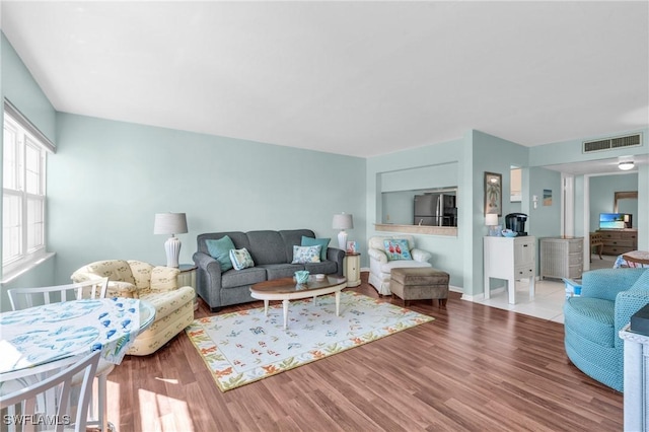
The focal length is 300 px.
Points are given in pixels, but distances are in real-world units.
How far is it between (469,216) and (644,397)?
11.2ft

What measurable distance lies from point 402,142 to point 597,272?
319 centimetres

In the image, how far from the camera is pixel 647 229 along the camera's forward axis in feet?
16.5

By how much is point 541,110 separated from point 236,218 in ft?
14.8

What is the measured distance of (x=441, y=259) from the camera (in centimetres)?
514

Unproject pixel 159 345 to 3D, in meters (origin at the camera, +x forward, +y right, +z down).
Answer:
(2.72, -1.52, 1.19)

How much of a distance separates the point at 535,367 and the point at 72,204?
17.2ft

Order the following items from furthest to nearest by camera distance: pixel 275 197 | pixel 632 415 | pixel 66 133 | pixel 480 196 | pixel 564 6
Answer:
pixel 275 197 → pixel 480 196 → pixel 66 133 → pixel 564 6 → pixel 632 415

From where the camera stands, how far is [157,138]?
4.25 metres

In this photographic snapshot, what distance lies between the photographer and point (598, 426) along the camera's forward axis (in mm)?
1779

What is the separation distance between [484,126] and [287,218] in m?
3.50

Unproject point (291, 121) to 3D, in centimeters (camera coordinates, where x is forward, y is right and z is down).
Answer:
(399, -45, -128)

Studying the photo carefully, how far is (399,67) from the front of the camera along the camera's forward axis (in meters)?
2.48

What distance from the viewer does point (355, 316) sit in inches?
144

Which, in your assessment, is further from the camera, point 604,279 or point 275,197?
point 275,197

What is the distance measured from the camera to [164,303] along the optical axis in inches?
110

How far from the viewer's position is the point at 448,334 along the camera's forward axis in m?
3.16

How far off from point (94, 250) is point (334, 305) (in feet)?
10.6

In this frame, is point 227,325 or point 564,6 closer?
point 564,6

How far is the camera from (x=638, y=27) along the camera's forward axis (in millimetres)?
1969

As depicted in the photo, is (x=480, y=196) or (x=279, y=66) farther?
(x=480, y=196)

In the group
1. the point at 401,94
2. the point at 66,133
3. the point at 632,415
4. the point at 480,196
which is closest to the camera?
the point at 632,415

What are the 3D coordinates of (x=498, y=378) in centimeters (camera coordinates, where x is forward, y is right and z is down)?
(230, 136, 127)
